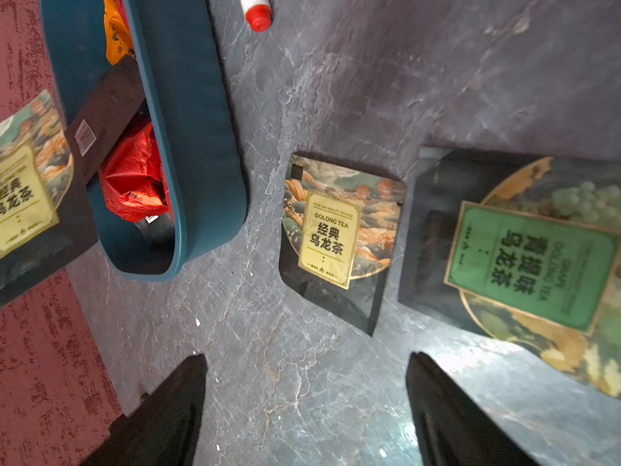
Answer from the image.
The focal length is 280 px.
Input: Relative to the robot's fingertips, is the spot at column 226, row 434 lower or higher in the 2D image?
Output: The spot at column 226, row 434 is lower in the 2D image.
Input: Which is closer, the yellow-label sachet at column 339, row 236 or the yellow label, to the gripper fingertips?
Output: closer: the yellow-label sachet
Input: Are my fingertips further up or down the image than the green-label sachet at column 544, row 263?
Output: The fingertips are further down in the image.
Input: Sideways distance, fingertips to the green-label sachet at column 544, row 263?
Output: I'd say 94 millimeters to the right.
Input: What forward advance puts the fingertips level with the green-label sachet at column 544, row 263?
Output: Around 27 millimeters forward.
